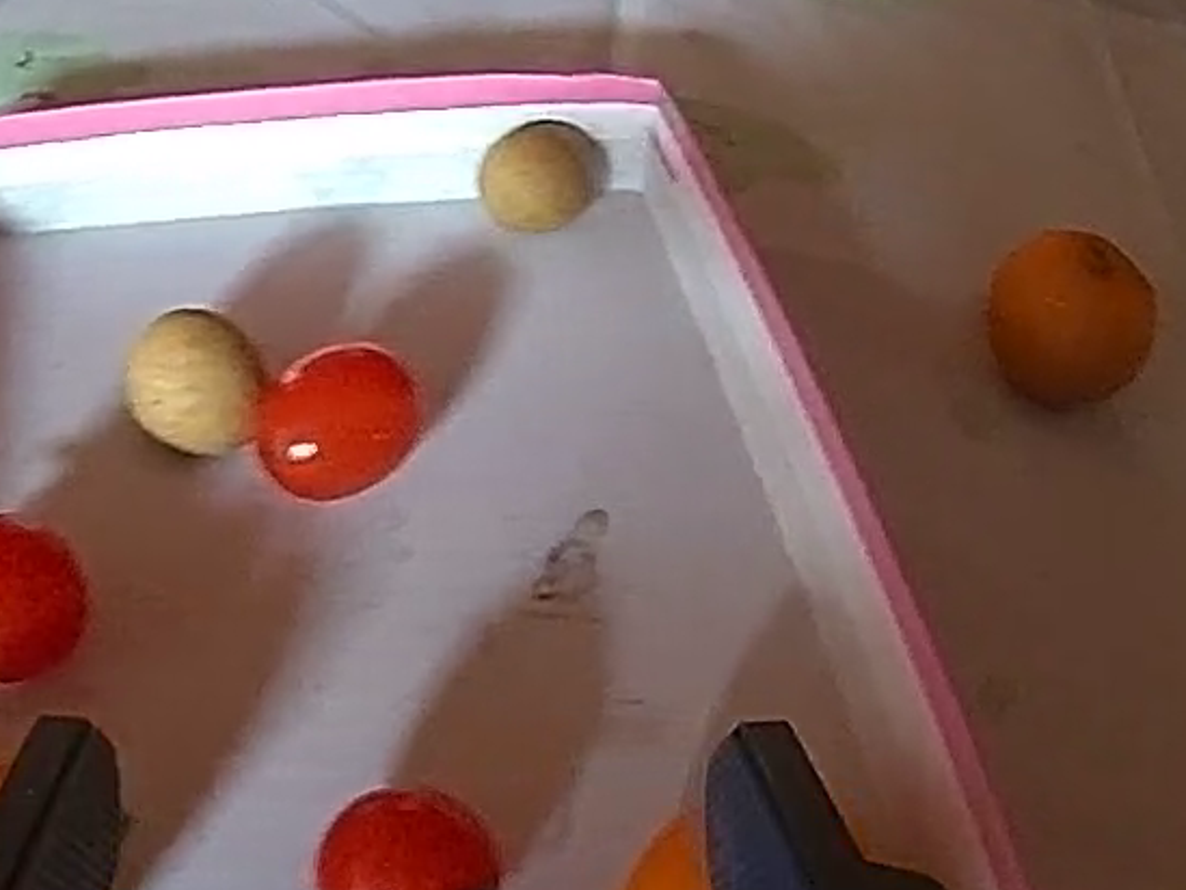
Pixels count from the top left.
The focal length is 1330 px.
- If this picture were projected onto a screen, which side would the orange at 1070,316 be on for the audience in front: left or right?
- right
- Taking max over x of the image's centre point and the pale round fruit at 195,374, which would be picked, the object or the centre?
- the centre
- Would the red tomato at 3,599 be on the left or right hand side of a person facing the camera head-on?
- right
- Suppose the orange at 1070,316 and a cup placed at the exact middle of the image trade positions. Which way does the cup travel, right or left?
- right
- For someone standing behind the camera and facing the same way, is the pale round fruit at 195,374 to their left or right of the red tomato at 3,599?
- right
